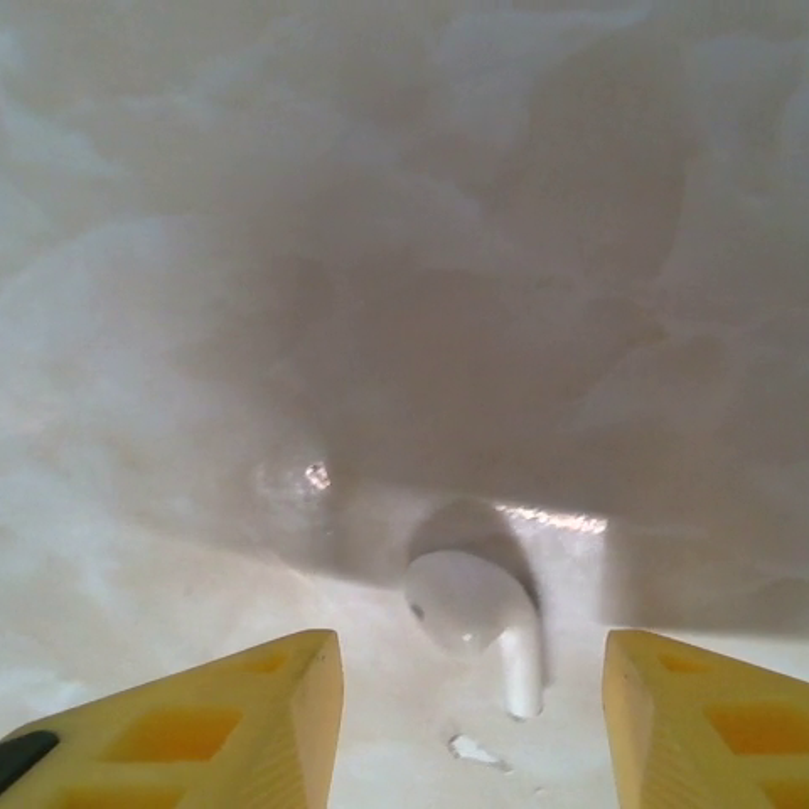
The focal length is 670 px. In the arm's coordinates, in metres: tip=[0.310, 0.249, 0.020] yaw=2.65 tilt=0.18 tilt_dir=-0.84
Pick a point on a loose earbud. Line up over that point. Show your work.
Loose earbud: at (477, 609)
Going straight down, the gripper lands at: (484, 613)
Error right in the picture ~ 0.000 m
Error up in the picture ~ 0.001 m
Picture right, in the arm's axes = (cos(yaw), sin(yaw)) = (cos(2.65), sin(2.65)) = (-0.882, 0.472)
Picture up, in the arm's axes = (-sin(yaw), cos(yaw)) = (-0.472, -0.882)
Move = error right * picture right + error up * picture up = 0.000 * (-0.882, 0.472) + 0.001 * (-0.472, -0.882) = (0.000, -0.001) m
New position = tip + move = (0.310, 0.249) + (0.000, -0.001) = (0.310, 0.248) m
Length of the move = sqrt(0.000**2 + (-0.001)**2) = 0.001 m
Lined up to begin with (within 0.02 m)? 0.001 < 0.02, so yes
